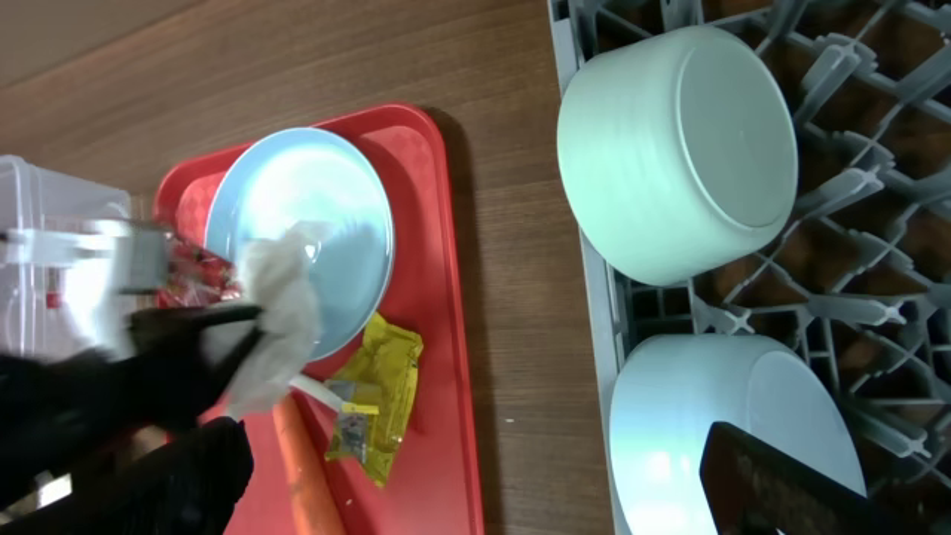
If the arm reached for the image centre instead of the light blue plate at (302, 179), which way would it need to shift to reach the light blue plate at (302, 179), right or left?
left

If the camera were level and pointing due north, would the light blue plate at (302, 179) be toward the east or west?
west

